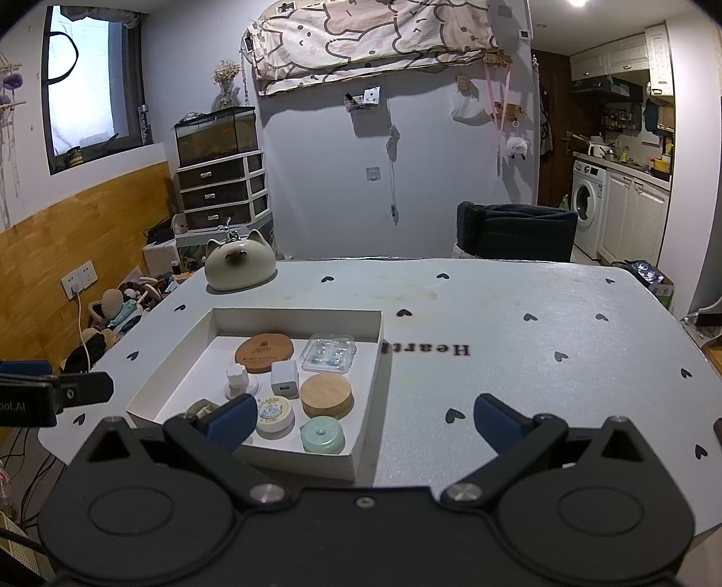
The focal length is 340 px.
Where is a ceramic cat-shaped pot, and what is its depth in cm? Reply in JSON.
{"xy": [239, 264], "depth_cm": 71.3}
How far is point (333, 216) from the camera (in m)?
1.402
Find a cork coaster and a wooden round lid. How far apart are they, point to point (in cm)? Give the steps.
Cork coaster: at (264, 354), depth: about 51.2 cm
Wooden round lid: at (326, 397), depth: about 41.2 cm
Gap in the image plane: about 11.8 cm
Depth gap = 51.2 - 41.2 = 10.0 cm
Straight-line distance = sqrt(gap in the image plane^2 + depth gap^2) = sqrt(11.8^2 + 10.0^2) = 15.5 cm
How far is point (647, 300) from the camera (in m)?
0.566
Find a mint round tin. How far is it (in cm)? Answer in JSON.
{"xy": [322, 434], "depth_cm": 36.6}
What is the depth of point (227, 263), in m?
0.707
